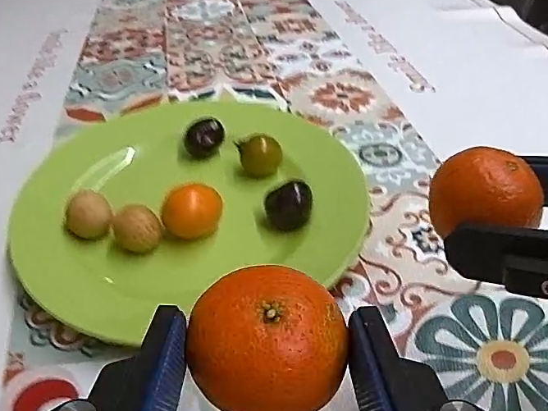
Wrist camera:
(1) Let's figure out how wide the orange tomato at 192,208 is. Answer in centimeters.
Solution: ~3.3 cm.
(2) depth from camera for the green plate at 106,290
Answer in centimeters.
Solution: ~25.5 cm.
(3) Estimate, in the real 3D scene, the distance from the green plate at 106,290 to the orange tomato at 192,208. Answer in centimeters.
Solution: ~6.6 cm.
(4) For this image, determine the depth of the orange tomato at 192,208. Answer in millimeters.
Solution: ~280 mm.
